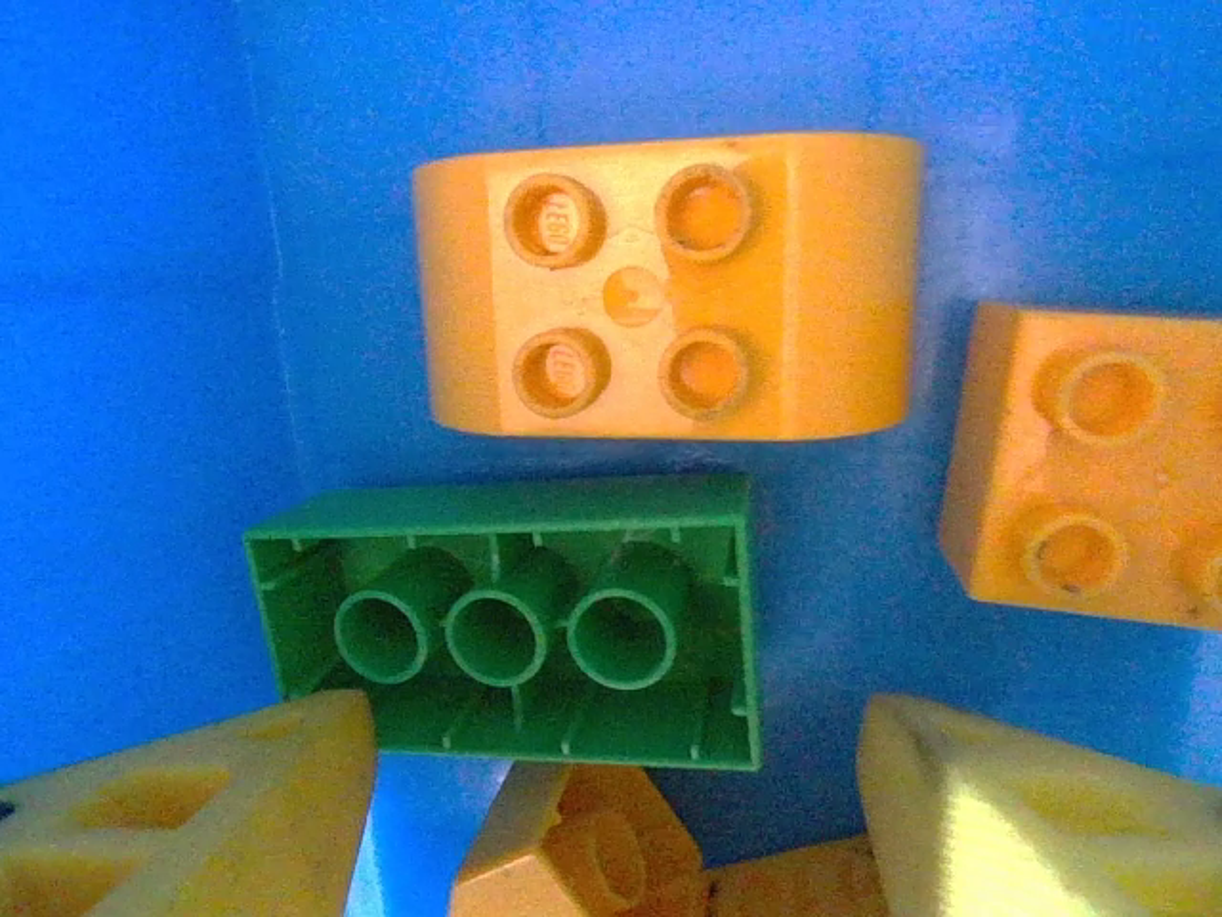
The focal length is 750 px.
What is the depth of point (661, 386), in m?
0.08
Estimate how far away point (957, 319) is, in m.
0.09
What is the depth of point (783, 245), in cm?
7.6
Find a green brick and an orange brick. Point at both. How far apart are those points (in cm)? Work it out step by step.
Green brick: at (613, 593), depth: about 8.6 cm
Orange brick: at (1083, 486), depth: about 7.7 cm
Difference in the image plane: about 5.0 cm
Depth difference = 8.6 - 7.7 = 0.9 cm
Total distance = sqrt(difference in the image plane^2 + depth difference^2) = sqrt(5.0^2 + 0.9^2) = 5.1 cm
